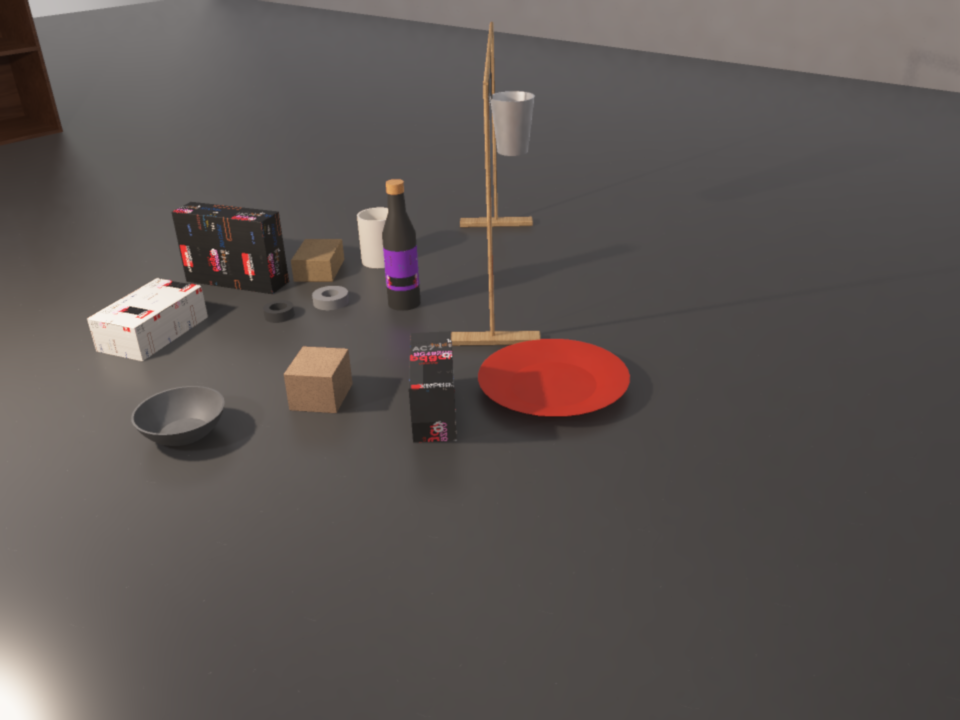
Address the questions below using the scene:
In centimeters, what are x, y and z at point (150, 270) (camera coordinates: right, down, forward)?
(-67.1, -18.2, 178.9)

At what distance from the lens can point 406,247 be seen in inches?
60.43

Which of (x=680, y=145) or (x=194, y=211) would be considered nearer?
(x=194, y=211)

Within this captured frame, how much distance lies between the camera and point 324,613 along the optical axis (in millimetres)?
953

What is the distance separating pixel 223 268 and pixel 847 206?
1366 mm

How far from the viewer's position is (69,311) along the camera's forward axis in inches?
64.28

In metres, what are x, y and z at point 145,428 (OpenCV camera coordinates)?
(-0.475, 0.097, 1.246)

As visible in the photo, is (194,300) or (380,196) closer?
(194,300)

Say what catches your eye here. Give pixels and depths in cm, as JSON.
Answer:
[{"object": "box", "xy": [231, 247], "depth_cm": 165.0}, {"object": "cup", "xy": [512, 121], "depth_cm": 163.8}]

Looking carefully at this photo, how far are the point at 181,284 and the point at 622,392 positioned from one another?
0.81m

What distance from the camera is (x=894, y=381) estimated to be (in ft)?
4.36

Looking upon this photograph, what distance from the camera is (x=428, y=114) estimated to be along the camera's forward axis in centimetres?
282.3

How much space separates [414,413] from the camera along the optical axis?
120.4 centimetres

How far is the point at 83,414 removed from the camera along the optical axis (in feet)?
4.33

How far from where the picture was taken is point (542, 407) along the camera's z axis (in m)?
1.28

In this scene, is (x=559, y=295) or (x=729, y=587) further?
(x=559, y=295)

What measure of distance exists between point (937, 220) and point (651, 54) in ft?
6.34

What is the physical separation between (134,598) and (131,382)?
505mm
